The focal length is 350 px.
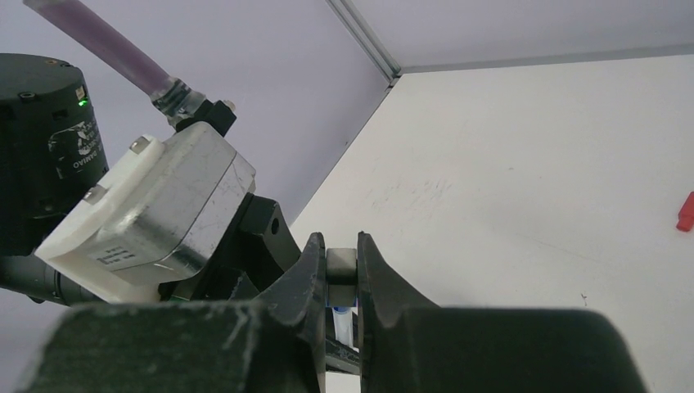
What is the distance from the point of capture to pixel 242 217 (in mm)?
154

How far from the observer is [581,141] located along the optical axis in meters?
0.39

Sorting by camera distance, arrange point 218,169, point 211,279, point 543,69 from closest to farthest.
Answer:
point 218,169, point 211,279, point 543,69

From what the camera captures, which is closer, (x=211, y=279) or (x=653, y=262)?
(x=211, y=279)

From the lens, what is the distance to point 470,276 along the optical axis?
0.39 meters

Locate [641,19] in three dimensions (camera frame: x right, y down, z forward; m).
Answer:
(0.332, -0.204, 0.396)

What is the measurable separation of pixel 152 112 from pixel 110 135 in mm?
74

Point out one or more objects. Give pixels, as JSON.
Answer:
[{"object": "stubby red plastic cap", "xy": [686, 212]}]

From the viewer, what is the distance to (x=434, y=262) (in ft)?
1.40

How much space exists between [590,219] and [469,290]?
5.38 inches

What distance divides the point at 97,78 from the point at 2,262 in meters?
0.48

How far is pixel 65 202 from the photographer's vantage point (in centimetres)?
15.1

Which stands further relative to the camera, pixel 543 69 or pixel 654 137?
pixel 543 69

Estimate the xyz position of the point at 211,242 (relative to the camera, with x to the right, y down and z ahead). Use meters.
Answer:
(-0.037, 0.012, 0.097)

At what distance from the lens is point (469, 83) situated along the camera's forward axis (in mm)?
576

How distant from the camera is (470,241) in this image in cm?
41.0

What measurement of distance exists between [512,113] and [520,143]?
0.202 ft

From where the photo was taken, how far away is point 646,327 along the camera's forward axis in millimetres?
270
